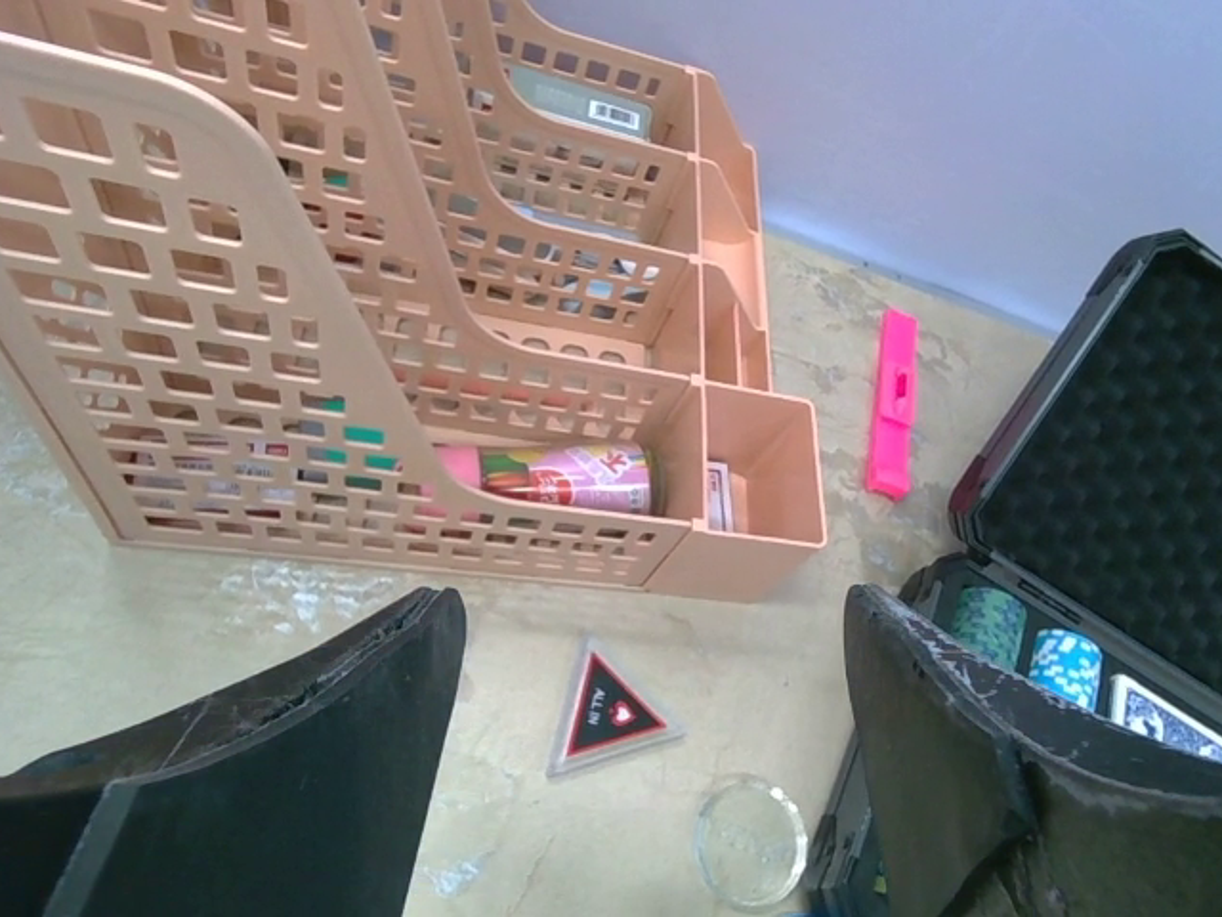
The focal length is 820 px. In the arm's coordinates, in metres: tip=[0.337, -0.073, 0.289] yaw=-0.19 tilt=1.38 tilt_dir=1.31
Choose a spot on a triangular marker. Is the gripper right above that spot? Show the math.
Triangular marker: pixel (617, 725)
Spot straight below the gripper: (467, 814)
Gap right in the image ≈ 0.066 m
Gap up in the image ≈ 0.044 m
Image right, in the arm's axes = (cos(yaw), sin(yaw)) = (cos(-0.19), sin(-0.19)) = (0.982, -0.189)
Image up, in the arm's axes = (-sin(yaw), cos(yaw)) = (0.189, 0.982)
Move = gap right × image right + gap up × image up = 0.066 × (0.982, -0.189) + 0.044 × (0.189, 0.982) = (0.073, 0.031) m
New position = tip + move = (0.337, -0.073) + (0.073, 0.031) = (0.410, -0.042) m
Length of the move = √(0.073² + 0.031²) = 0.079 m
Lined up (within 0.02 m)? 0.079 ≥ 0.02, so no
